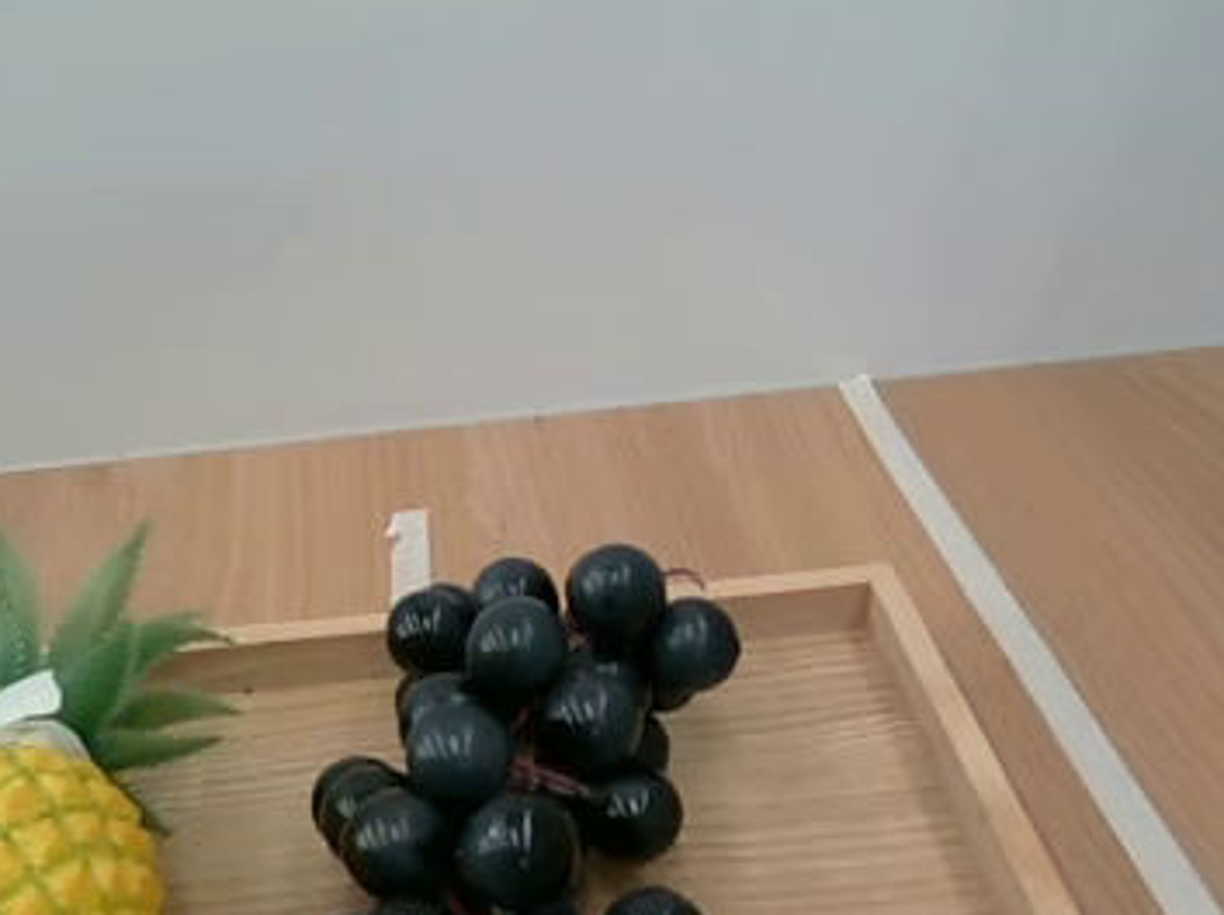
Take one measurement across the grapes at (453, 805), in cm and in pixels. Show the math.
Real size: about 7.7 cm
Opposite edges: (313, 793), (682, 826)
Size in pixels = sqrt((682 - 313)^2 + (826 - 793)^2) = 370 px
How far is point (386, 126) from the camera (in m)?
0.426
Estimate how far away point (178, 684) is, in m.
0.352
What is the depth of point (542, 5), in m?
0.409
